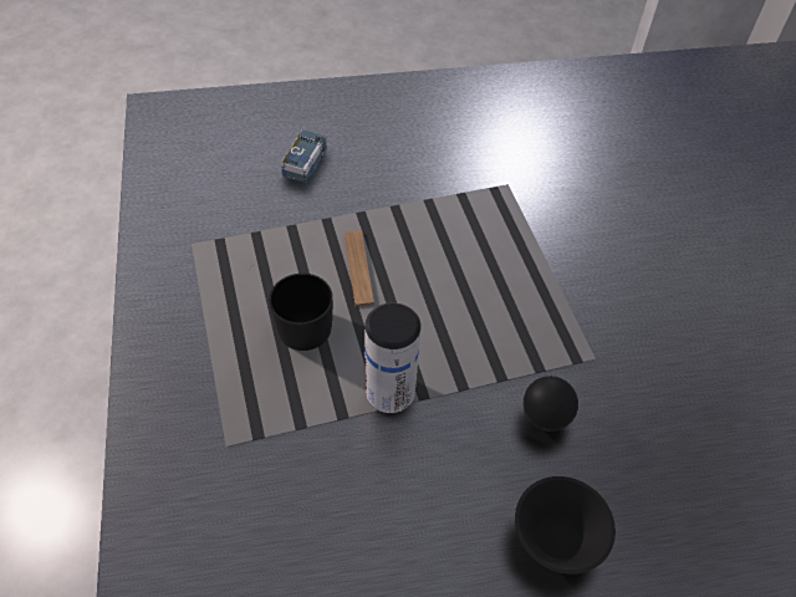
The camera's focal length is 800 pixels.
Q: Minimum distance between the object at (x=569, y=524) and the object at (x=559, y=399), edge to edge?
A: 2 inches.
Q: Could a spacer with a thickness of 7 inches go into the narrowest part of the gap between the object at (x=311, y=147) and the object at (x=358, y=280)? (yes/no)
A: No.
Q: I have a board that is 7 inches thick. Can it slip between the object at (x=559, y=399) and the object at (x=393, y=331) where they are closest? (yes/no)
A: No.
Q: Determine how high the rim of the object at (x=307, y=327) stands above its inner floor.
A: 2 inches.
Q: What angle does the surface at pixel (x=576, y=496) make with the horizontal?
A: 59°.
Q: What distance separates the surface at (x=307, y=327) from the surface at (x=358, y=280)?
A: 5 inches.
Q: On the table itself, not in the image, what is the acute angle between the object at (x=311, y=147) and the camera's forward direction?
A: 17°.
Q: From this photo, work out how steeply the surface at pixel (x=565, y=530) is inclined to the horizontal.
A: 0°.
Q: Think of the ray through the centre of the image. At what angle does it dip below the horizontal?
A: 54°.
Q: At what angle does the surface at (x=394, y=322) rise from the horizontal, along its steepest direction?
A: 0°.
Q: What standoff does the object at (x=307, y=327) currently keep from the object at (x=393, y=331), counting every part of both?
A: 3 inches.
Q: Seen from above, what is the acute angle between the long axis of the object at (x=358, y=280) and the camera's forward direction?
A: 11°.
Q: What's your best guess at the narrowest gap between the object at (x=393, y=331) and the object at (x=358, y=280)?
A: 4 inches.
